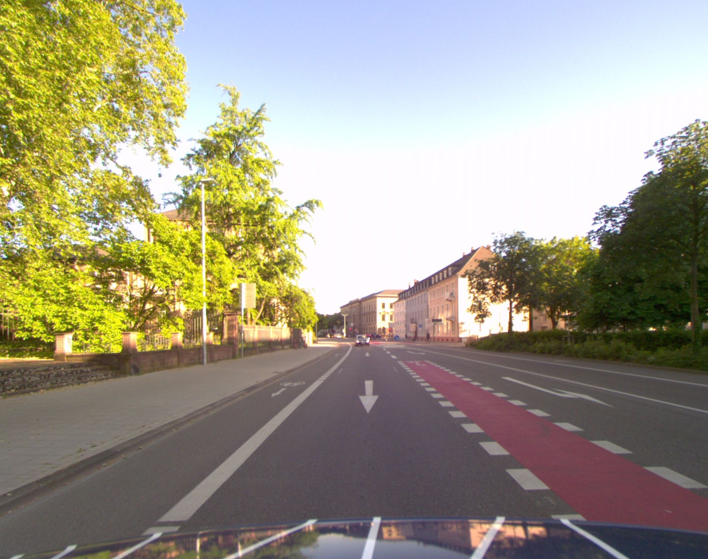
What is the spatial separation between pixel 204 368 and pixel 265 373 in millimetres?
3379

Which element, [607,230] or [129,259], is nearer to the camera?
[129,259]

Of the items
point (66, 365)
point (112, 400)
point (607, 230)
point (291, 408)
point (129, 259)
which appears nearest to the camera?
point (291, 408)

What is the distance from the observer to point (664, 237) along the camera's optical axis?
14.9 meters

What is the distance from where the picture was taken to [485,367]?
15356mm

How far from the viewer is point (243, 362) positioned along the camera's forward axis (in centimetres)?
1982

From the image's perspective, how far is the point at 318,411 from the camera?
24.5 ft

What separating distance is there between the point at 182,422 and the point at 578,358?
855 inches

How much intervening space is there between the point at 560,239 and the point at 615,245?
30717 mm

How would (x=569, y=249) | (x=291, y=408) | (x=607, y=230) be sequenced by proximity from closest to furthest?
(x=291, y=408)
(x=607, y=230)
(x=569, y=249)

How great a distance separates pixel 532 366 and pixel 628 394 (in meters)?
7.71

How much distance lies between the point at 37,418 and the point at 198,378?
6.11 meters

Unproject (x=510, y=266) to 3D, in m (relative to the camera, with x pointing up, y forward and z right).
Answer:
(1.00, 30.89, 13.49)

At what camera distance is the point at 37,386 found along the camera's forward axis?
976 cm

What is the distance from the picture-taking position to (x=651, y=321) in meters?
24.5

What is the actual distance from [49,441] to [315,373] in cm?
1056

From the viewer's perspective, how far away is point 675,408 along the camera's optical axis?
6.88 m

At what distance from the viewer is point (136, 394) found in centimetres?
963

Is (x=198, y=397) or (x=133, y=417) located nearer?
(x=133, y=417)

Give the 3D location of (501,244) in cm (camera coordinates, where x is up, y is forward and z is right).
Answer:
(273, 3029, 1236)

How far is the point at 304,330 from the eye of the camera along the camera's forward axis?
4173 cm

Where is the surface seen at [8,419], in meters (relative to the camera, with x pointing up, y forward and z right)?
(-2.61, 6.90, -6.36)

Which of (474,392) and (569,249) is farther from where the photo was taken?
(569,249)
